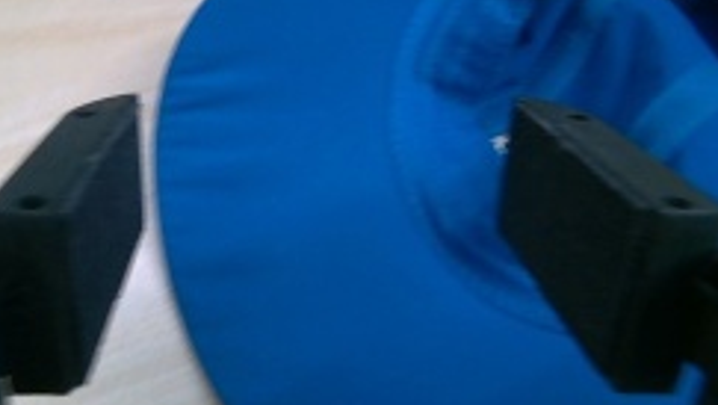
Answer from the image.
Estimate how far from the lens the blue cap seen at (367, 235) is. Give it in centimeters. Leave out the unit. 17.8
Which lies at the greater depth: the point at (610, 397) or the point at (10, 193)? point at (610, 397)
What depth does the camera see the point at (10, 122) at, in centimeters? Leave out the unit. 17.6
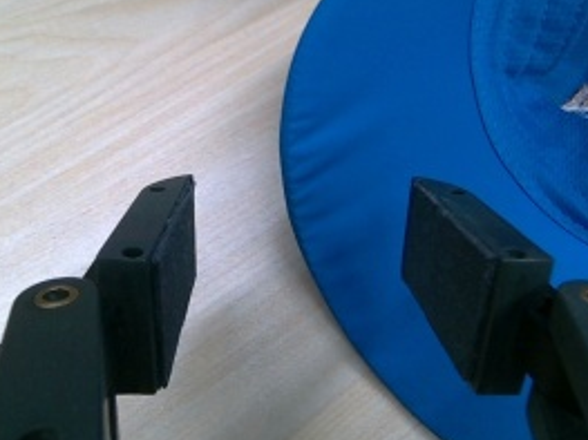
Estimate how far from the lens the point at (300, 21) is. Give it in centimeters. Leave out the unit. 17.4
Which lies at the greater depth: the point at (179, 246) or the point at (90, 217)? point at (90, 217)
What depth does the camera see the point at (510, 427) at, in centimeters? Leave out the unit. 10.4
